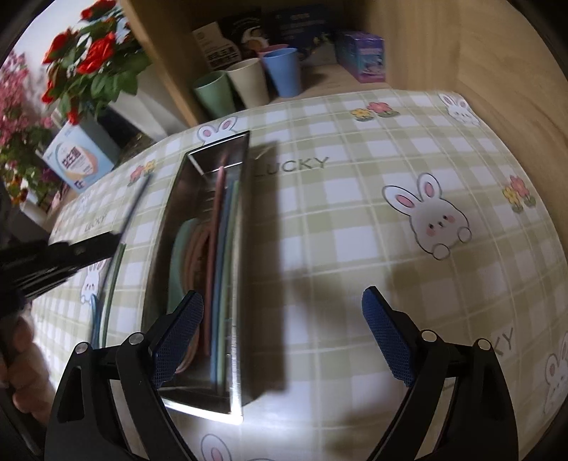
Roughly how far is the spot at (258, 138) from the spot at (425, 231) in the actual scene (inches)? around 9.9 inches
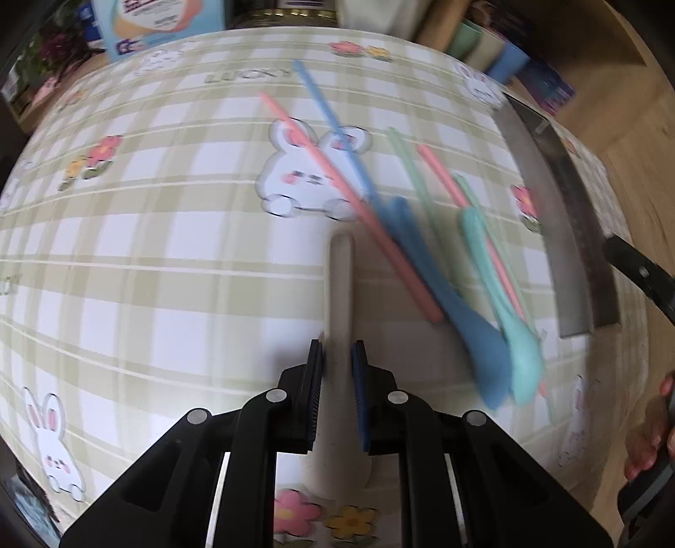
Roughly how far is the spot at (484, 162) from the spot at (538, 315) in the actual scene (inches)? around 5.9 inches
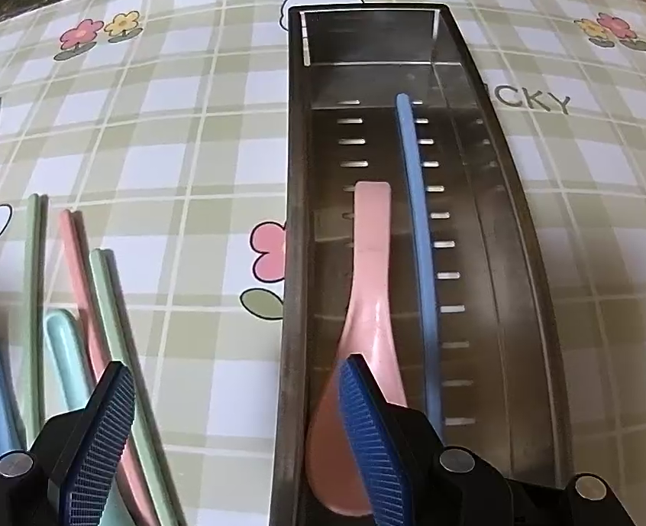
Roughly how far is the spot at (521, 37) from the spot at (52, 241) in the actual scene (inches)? around 13.5 inches
